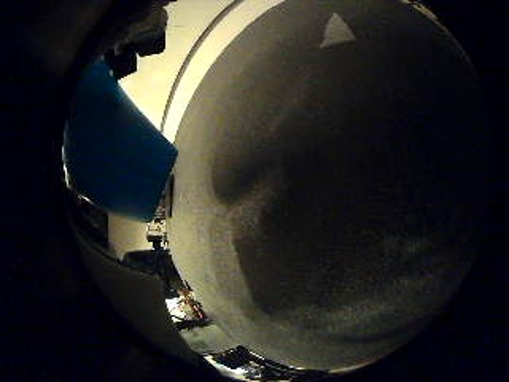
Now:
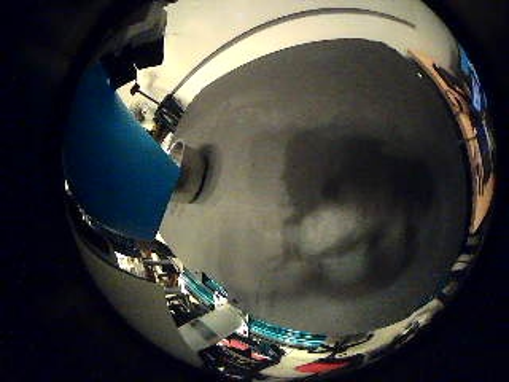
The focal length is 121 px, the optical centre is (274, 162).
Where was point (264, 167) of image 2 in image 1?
[187, 150]
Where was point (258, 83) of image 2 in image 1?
[198, 93]
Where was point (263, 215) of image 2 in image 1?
[184, 193]
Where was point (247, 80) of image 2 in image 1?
[195, 96]
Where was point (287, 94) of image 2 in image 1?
[207, 85]
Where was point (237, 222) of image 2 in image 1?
[179, 211]
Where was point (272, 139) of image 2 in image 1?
[194, 124]
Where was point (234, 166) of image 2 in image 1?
[179, 164]
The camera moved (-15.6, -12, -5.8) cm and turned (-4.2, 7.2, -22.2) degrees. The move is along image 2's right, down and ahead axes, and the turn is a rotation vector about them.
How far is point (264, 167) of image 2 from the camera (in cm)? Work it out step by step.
Same point in image 1: (187, 150)
Lens distortion: too large to triangulate
Depth ~ 24.2 cm
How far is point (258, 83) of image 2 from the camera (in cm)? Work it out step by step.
Same point in image 1: (198, 93)
Lens distortion: too large to triangulate
Depth ~ 38.7 cm
